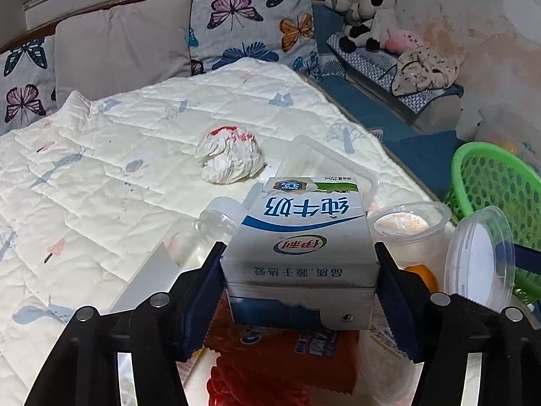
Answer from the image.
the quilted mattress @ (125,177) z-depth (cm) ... 25.2
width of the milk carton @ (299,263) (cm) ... 5.8
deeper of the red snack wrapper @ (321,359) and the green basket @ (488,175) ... green basket
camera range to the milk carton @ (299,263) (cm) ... 9.4
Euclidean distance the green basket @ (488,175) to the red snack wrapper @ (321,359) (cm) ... 43.4
